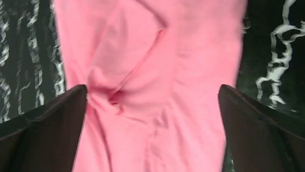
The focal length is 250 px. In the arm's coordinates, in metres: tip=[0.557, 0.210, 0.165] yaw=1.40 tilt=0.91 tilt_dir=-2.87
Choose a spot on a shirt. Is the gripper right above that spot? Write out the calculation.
Shirt: at (191, 29)
Where the gripper would land: (216, 66)
Error right in the image ≈ -0.027 m
Error up in the image ≈ 0.041 m
Image right, in the arm's axes = (cos(yaw), sin(yaw)) = (cos(1.40), sin(1.40)) = (0.170, 0.985)
Image up, in the arm's axes = (-sin(yaw), cos(yaw)) = (-0.985, 0.170)
Move = error right · image right + error up · image up = -0.027 · (0.170, 0.985) + 0.041 · (-0.985, 0.170) = (-0.045, -0.020) m
Target = tip + move = (0.557, 0.210) + (-0.045, -0.020) = (0.512, 0.190) m
Length of the move = √((-0.045)² + (-0.020)²) = 0.049 m
Lined up (within 0.02 m)? 0.049 ≥ 0.02, so no
